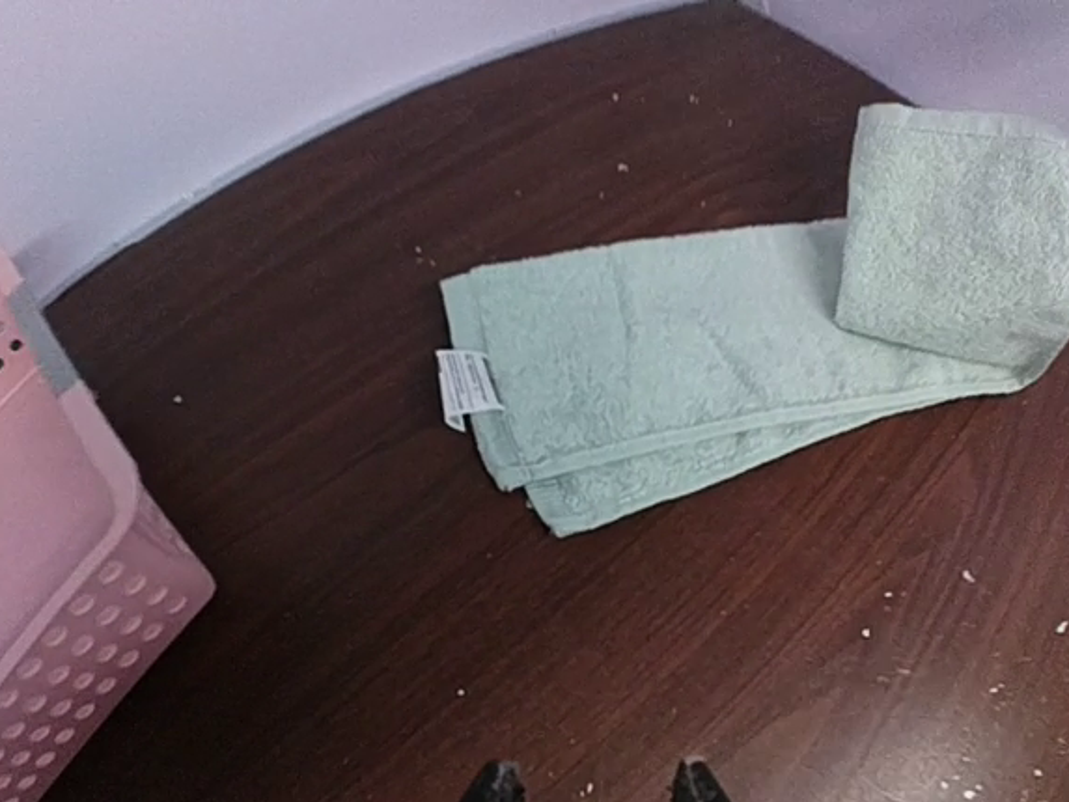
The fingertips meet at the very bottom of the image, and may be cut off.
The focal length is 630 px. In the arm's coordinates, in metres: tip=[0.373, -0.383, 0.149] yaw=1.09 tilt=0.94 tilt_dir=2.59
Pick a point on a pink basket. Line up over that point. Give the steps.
Pink basket: pixel (88, 582)
Where the gripper would land: (558, 788)
Offset right in the image ≈ -0.145 m
Offset up in the image ≈ 0.040 m
Image right, in the arm's axes = (cos(yaw), sin(yaw)) = (cos(1.09), sin(1.09)) = (0.462, 0.887)
Image up, in the arm's axes = (-sin(yaw), cos(yaw)) = (-0.887, 0.462)
Move = offset right × image right + offset up × image up = -0.145 × (0.462, 0.887) + 0.040 × (-0.887, 0.462) = (-0.102, -0.110) m
New position = tip + move = (0.373, -0.383) + (-0.102, -0.110) = (0.271, -0.493) m
Length of the move = √((-0.102)² + (-0.110)²) = 0.150 m
Lined up before the move (within 0.02 m)? 0.150 ≥ 0.02, so no
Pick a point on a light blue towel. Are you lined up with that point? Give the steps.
Light blue towel: pixel (659, 368)
Where the gripper would land: (558, 788)
Offset right in the image ≈ 0.042 m
Offset up in the image ≈ 0.177 m
Image right, in the arm's axes = (cos(yaw), sin(yaw)) = (cos(1.09), sin(1.09)) = (0.462, 0.887)
Image up, in the arm's axes = (-sin(yaw), cos(yaw)) = (-0.887, 0.462)
Move = offset right × image right + offset up × image up = 0.042 × (0.462, 0.887) + 0.177 × (-0.887, 0.462) = (-0.138, 0.119) m
New position = tip + move = (0.373, -0.383) + (-0.138, 0.119) = (0.235, -0.264) m
Length of the move = √((-0.138)² + 0.119²) = 0.182 m
Lined up (within 0.02 m)? 0.182 ≥ 0.02, so no
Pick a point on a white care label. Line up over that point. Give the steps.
White care label: pixel (465, 383)
Where the gripper would land: (558, 788)
Offset right in the image ≈ -0.043 m
Offset up in the image ≈ 0.157 m
Image right, in the arm's axes = (cos(yaw), sin(yaw)) = (cos(1.09), sin(1.09)) = (0.462, 0.887)
Image up, in the arm's axes = (-sin(yaw), cos(yaw)) = (-0.887, 0.462)
Move = offset right × image right + offset up × image up = -0.043 × (0.462, 0.887) + 0.157 × (-0.887, 0.462) = (-0.159, 0.034) m
New position = tip + move = (0.373, -0.383) + (-0.159, 0.034) = (0.214, -0.349) m
Length of the move = √((-0.159)² + 0.034²) = 0.163 m
Lined up before the move (within 0.02 m)? 0.163 ≥ 0.02, so no
